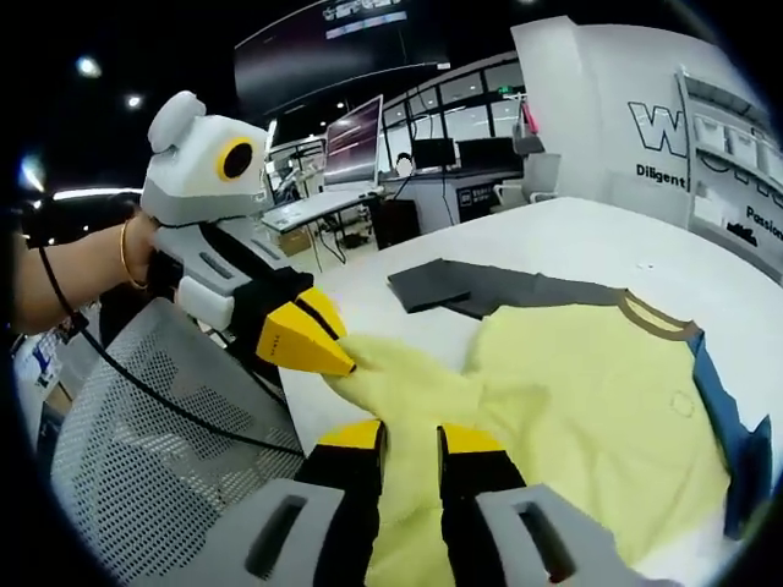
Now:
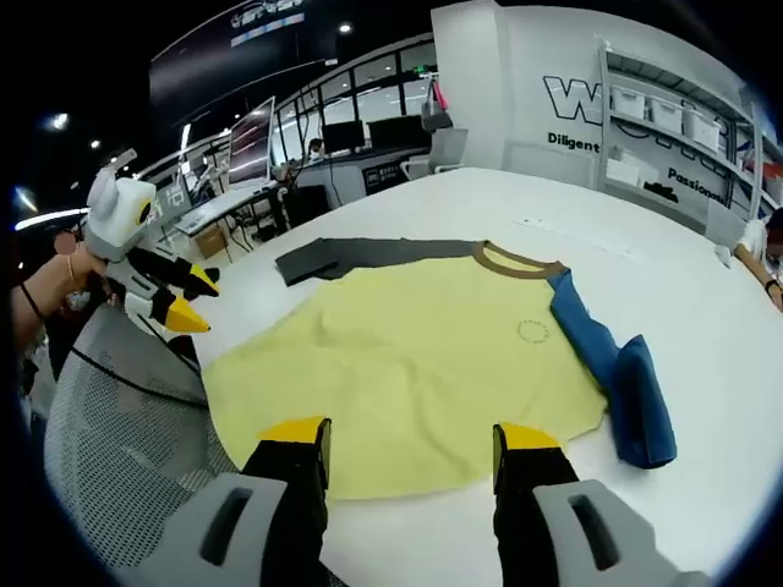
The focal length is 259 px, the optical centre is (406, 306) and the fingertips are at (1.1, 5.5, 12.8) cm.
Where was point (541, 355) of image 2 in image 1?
[692, 432]
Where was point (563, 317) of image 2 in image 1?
[705, 388]
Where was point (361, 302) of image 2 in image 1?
[515, 351]
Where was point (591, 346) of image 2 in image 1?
[727, 424]
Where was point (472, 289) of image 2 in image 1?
[622, 346]
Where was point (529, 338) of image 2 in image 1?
[680, 411]
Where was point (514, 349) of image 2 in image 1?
[670, 423]
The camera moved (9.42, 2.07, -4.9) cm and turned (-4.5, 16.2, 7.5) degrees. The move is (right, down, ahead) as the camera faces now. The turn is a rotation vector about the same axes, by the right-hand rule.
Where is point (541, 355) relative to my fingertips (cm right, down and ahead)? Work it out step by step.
Same point in image 1: (692, 432)
Lens distortion: too large to triangulate
Depth ≈ 21.7 cm
Right of the camera ≈ 12.7 cm
Down from the camera ≈ 4.6 cm
Offset = (right, down, depth) - fingertips = (12.7, 4.6, 21.7) - (1.1, 5.5, 12.8) = (11.6, -0.9, 8.9) cm
Would closing now pinch that exact spot? no
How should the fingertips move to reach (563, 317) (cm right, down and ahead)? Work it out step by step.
Same point in image 1: (705, 388)
Lens distortion: too large to triangulate
Depth ≈ 24.4 cm
Right of the camera ≈ 17.0 cm
Down from the camera ≈ 1.2 cm
Offset = (right, down, depth) - fingertips = (17.0, 1.2, 24.4) - (1.1, 5.5, 12.8) = (15.9, -4.3, 11.6) cm
Would closing now pinch that exact spot? no
